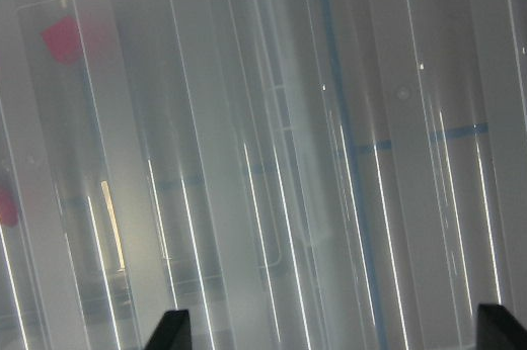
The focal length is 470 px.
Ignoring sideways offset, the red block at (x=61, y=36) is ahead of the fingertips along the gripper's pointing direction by 325 millimetres.
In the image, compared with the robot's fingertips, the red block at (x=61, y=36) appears higher.
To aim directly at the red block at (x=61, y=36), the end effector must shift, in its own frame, up.
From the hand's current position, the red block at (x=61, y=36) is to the left.
